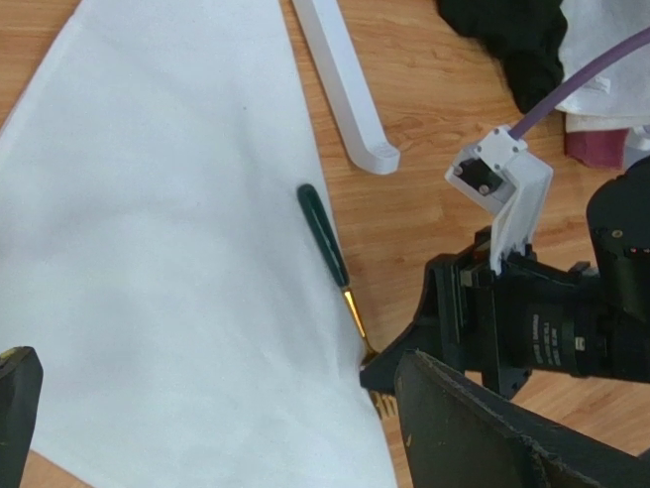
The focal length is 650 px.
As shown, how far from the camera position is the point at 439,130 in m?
0.623

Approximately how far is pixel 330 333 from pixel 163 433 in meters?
0.156

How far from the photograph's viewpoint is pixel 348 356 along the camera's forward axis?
502 mm

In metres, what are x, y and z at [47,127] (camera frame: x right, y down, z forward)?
(-0.171, -0.072, 0.379)

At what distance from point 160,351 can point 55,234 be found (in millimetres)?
99

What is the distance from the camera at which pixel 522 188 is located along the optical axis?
374 millimetres

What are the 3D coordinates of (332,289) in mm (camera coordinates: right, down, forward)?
(4, 35, 505)

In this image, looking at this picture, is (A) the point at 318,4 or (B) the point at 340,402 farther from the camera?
(A) the point at 318,4

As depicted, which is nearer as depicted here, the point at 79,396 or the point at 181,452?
the point at 79,396

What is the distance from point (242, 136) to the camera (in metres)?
0.475

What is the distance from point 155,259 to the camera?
16.19 inches

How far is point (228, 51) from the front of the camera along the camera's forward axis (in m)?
0.481

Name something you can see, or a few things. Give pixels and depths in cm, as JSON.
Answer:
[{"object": "napkin", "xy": [217, 367], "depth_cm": 42.6}, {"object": "cream-white triangle", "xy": [172, 248], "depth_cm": 42.1}]

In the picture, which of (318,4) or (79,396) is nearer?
(79,396)

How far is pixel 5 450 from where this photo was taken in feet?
0.380

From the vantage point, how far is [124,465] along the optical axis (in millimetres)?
371

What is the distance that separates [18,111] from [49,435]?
0.194 m

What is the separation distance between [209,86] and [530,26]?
35.8 cm
